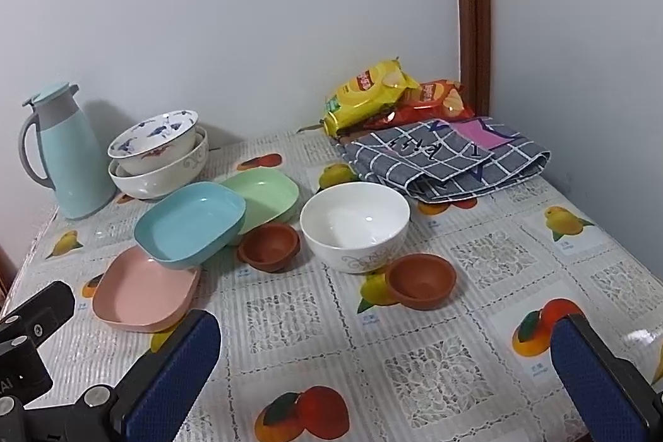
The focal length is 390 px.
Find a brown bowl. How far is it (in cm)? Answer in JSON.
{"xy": [422, 281], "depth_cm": 40.2}
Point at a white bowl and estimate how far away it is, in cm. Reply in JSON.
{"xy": [355, 226], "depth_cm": 47.7}
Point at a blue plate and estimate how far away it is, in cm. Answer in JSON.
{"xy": [183, 230], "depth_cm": 45.7}
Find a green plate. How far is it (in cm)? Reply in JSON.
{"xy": [271, 192], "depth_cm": 56.6}
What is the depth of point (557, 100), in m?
0.645
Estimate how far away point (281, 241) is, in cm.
46.2
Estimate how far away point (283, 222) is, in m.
0.496
